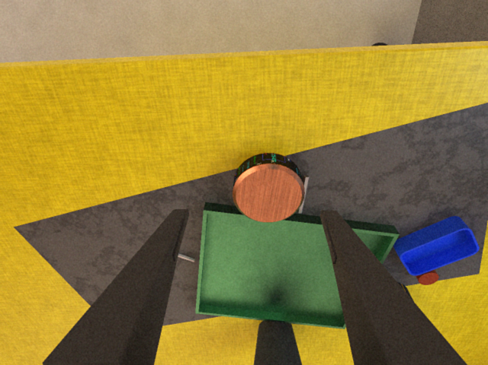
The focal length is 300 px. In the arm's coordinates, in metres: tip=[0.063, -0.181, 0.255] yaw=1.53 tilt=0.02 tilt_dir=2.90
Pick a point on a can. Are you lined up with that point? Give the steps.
Can: at (268, 188)
Where the gripper would land: (253, 91)
Error right in the picture ~ 0.017 m
Error up in the picture ~ -0.100 m
Picture right, in the arm's axes = (cos(yaw), sin(yaw)) = (cos(1.53), sin(1.53)) = (0.041, 0.999)
Picture up, in the arm's axes = (-sin(yaw), cos(yaw)) = (-0.999, 0.041)
Move = error right * picture right + error up * picture up = 0.017 * (0.041, 0.999) + (-0.100) * (-0.999, 0.041) = (0.101, 0.013) m
Goal = tip + move = (0.063, -0.181) + (0.101, 0.013) = (0.164, -0.168) m
Distance to move = sqrt(0.101**2 + 0.013**2) = 0.102 m
Lined up (within 0.02 m)? 0.102 >= 0.02, so no
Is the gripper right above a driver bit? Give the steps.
Driver bit: at (306, 184)
Where the gripper would land: (253, 91)
Error right in the picture ~ 0.066 m
Error up in the picture ~ -0.113 m
Picture right, in the arm's axes = (cos(yaw), sin(yaw)) = (cos(1.53), sin(1.53)) = (0.041, 0.999)
Picture up, in the arm's axes = (-sin(yaw), cos(yaw)) = (-0.999, 0.041)
Move = error right * picture right + error up * picture up = 0.066 * (0.041, 0.999) + (-0.113) * (-0.999, 0.041) = (0.116, 0.061) m
Goal = tip + move = (0.063, -0.181) + (0.116, 0.061) = (0.179, -0.120) m
Distance to move = sqrt(0.116**2 + 0.061**2) = 0.131 m
Lined up (within 0.02 m)? 0.131 >= 0.02, so no
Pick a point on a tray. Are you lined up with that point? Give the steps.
Tray: at (274, 266)
Where the gripper would land: (253, 91)
Error right in the picture ~ 0.034 m
Error up in the picture ~ -0.271 m
Picture right, in the arm's axes = (cos(yaw), sin(yaw)) = (cos(1.53), sin(1.53)) = (0.041, 0.999)
Picture up, in the arm's axes = (-sin(yaw), cos(yaw)) = (-0.999, 0.041)
Move = error right * picture right + error up * picture up = 0.034 * (0.041, 0.999) + (-0.271) * (-0.999, 0.041) = (0.272, 0.023) m
Goal = tip + move = (0.063, -0.181) + (0.272, 0.023) = (0.335, -0.158) m
Distance to move = sqrt(0.272**2 + 0.023**2) = 0.273 m
Lined up (within 0.02 m)? 0.273 >= 0.02, so no
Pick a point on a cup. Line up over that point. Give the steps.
Cup: at (276, 344)
Where the gripper would land: (253, 91)
Error right in the picture ~ 0.039 m
Error up in the picture ~ -0.402 m
Picture right, in the arm's axes = (cos(yaw), sin(yaw)) = (cos(1.53), sin(1.53)) = (0.041, 0.999)
Picture up, in the arm's axes = (-sin(yaw), cos(yaw)) = (-0.999, 0.041)
Move = error right * picture right + error up * picture up = 0.039 * (0.041, 0.999) + (-0.402) * (-0.999, 0.041) = (0.403, 0.022) m
Goal = tip + move = (0.063, -0.181) + (0.403, 0.022) = (0.466, -0.159) m
Distance to move = sqrt(0.403**2 + 0.022**2) = 0.404 m
Lined up already (within 0.02 m)? 0.404 >= 0.02, so no
